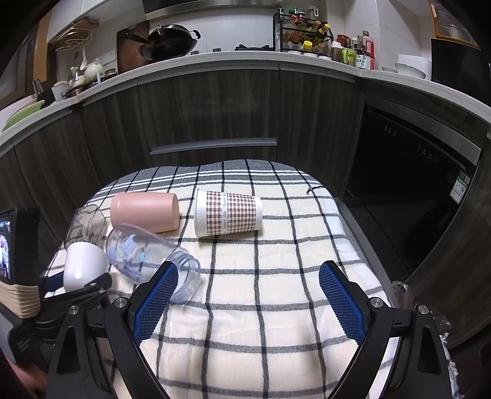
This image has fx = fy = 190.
1. Which is the more faraway one, the checked cloth near 258,330 or the paper cup near 218,212?
the paper cup
2. how wide the paper cup near 218,212 is in inches?
2.3 in
3. Estimate the actual length of the paper cup near 218,212. In inches, please.
3.7 in
4. Need to know the nearer one: the pink cup near 150,211 or the plain white cup near 94,266.
the plain white cup
